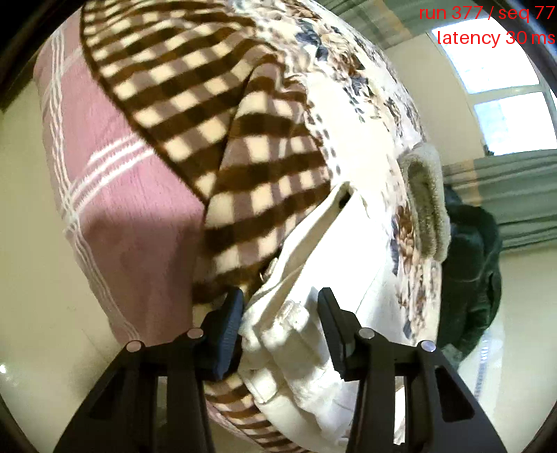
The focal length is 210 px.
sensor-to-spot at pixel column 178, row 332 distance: 132 mm.
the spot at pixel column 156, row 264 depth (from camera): 125 mm.
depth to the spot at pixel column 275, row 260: 151 mm.
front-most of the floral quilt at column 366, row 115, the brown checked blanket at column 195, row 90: The brown checked blanket.
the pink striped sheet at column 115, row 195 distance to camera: 112 mm.
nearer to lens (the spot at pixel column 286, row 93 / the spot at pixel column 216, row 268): The spot at pixel column 216, row 268.
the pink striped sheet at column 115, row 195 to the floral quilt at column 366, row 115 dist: 399 mm.
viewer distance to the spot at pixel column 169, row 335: 129 mm.
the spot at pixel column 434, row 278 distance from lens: 612 mm.
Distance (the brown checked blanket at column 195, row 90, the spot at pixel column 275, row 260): 144 mm.
